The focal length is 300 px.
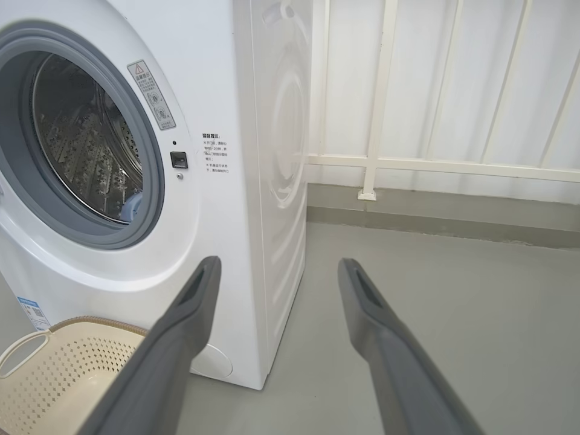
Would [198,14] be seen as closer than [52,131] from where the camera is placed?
Yes

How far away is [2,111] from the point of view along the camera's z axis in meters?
0.40

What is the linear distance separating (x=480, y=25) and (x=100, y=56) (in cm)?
103.8

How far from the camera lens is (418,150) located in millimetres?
1079

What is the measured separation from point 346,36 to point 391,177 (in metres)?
0.54

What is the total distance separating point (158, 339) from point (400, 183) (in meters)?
1.24

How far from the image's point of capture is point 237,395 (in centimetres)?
54.0

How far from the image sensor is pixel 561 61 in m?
0.88

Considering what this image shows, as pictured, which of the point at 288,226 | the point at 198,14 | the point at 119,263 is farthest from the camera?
the point at 288,226

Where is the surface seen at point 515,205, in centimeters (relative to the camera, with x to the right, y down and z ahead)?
(83.9, -4.6, 114.4)

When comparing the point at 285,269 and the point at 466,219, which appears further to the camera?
the point at 466,219

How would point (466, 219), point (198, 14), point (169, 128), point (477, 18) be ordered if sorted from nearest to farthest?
point (198, 14)
point (169, 128)
point (477, 18)
point (466, 219)

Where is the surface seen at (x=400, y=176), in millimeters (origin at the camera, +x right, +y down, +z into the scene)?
(430, -161, 1185)

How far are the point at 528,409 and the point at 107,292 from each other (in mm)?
764

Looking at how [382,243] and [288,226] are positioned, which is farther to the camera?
[382,243]

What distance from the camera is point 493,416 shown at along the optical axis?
515 mm

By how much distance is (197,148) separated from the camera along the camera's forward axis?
1.093 ft

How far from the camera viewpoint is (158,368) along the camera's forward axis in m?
0.06

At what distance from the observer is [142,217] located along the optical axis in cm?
41.7

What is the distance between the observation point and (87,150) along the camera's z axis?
605 mm

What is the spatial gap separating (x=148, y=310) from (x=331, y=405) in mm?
362

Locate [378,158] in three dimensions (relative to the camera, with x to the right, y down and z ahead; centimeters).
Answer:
(30.6, -20.4, 105.2)

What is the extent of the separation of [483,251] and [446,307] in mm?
353
